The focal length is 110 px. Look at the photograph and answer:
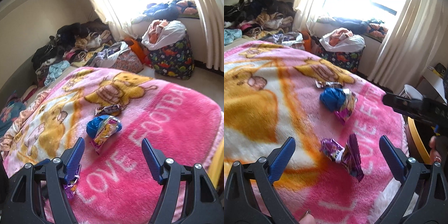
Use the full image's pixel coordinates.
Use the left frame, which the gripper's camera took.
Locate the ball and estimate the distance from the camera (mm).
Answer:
[95, 126], 222 mm

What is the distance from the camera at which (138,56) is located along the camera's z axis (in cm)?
132.6

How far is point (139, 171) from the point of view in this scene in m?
0.150

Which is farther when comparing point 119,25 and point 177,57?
point 119,25

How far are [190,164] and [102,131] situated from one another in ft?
0.559

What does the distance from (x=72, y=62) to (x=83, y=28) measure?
1.926 ft

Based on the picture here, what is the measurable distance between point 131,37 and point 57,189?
1.742 meters

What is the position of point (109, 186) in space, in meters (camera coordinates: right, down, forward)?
(-0.005, 0.124, 0.144)

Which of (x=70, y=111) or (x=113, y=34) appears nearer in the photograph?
(x=70, y=111)

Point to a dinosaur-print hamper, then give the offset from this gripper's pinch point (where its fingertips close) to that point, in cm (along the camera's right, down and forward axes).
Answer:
(172, 58), offset (56.9, -54.3, 65.8)

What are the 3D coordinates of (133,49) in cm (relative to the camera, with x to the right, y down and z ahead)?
(29.2, -85.4, 125.4)

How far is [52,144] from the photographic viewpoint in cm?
26.0

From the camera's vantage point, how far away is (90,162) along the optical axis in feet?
0.646

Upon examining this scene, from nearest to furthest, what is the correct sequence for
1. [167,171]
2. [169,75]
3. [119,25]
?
1. [167,171]
2. [169,75]
3. [119,25]

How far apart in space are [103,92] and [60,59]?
1.471 meters

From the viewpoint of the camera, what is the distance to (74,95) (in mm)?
446

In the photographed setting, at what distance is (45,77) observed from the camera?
1174 mm

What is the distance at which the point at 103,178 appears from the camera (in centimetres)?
15.9

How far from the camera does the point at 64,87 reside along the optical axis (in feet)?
2.012
